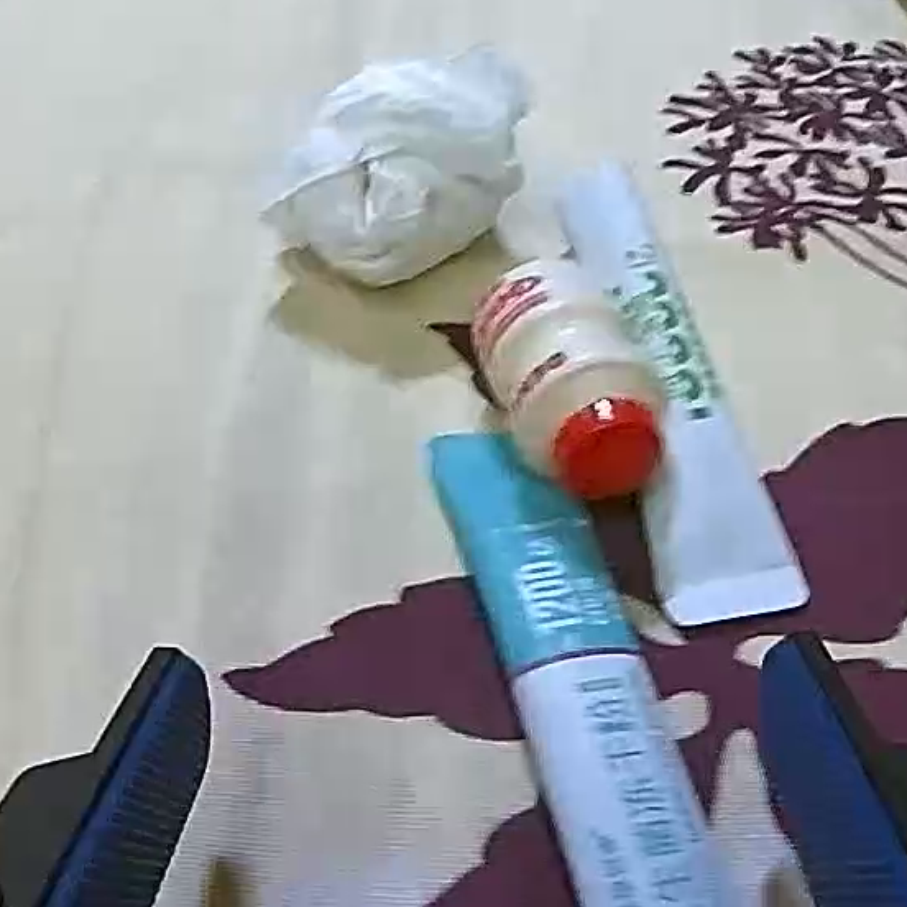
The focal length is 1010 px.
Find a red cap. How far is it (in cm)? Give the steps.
Pixel: (607, 449)
Endpoints: (607, 398), (607, 500)
Size in pixels = 500 − 398 = 102 px
Actual size ≈ 1.6 cm
Depth = focal length × actual size / size in pixels = 1010 × 1.6 / 102 = 15.8 cm
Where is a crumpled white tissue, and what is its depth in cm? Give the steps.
Pixel: (405, 163)
Endpoints: (317, 108), (498, 212)
Size in pixels = √((498 − 317)² + (212 − 108)²) = 209 px
Actual size ≈ 4.1 cm
Depth = focal length × actual size / size in pixels = 1010 × 4.1 / 209 = 19.8 cm
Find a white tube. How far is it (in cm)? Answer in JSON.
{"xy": [684, 393], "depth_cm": 17.2}
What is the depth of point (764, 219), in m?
0.219
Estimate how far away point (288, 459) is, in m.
0.174
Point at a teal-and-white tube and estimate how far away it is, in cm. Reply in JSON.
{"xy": [602, 722], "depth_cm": 13.2}
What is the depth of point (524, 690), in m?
0.139
